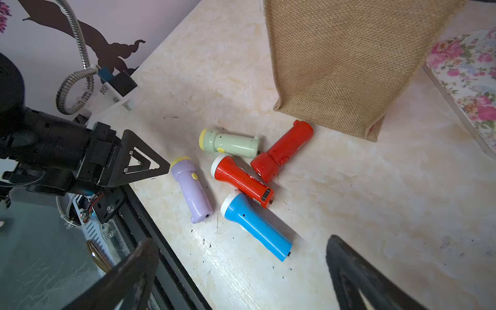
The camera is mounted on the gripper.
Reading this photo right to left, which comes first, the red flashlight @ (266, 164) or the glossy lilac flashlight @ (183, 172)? the red flashlight
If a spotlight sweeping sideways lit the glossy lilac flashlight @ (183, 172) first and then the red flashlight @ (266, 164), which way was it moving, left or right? right
